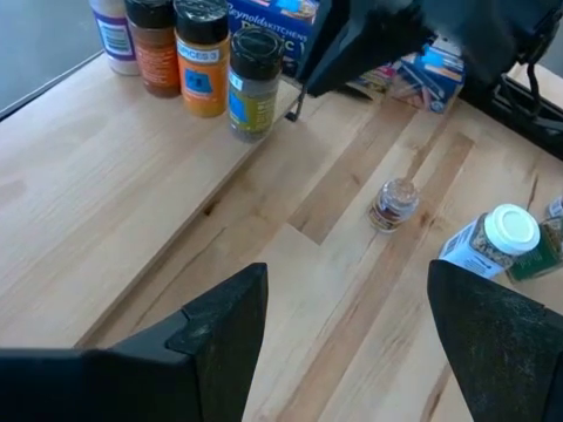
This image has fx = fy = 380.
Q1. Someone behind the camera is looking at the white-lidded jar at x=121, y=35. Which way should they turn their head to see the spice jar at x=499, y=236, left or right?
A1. Right

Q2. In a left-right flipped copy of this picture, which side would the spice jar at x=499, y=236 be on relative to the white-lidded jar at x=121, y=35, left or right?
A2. Left

